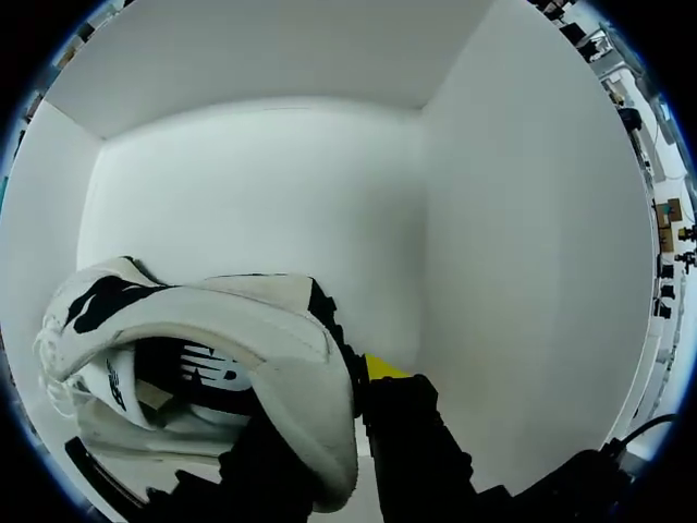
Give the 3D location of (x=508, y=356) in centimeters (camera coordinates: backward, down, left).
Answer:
(-7.1, 3.6, -6.5)

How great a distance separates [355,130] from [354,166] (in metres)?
0.03

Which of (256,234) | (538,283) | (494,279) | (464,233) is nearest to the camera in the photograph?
(538,283)

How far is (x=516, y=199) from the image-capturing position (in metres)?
0.07

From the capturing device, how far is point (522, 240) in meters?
0.07

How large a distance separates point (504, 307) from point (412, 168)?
120 mm

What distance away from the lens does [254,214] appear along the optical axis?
0.14 m

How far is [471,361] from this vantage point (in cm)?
9.5

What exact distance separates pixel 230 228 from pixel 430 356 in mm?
159

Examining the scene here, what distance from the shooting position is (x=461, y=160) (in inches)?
4.38

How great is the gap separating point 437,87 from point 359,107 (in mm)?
64

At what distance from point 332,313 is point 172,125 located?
0.22m

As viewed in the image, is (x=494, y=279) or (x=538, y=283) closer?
(x=538, y=283)

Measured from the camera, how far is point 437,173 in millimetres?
141

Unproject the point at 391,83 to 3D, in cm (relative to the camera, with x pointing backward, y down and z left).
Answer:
(-12.9, -13.7, -3.4)

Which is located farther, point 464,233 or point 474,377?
point 464,233

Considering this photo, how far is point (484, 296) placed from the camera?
3.64 inches

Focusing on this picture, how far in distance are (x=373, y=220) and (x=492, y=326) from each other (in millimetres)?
100

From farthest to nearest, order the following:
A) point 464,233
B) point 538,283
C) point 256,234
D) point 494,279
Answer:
point 256,234 > point 464,233 > point 494,279 > point 538,283

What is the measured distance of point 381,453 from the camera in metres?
0.05

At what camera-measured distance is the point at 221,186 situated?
5.59 inches

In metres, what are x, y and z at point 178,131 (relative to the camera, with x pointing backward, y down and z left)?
(-0.138, -0.122, 0.151)

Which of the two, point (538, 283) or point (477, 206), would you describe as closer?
point (538, 283)
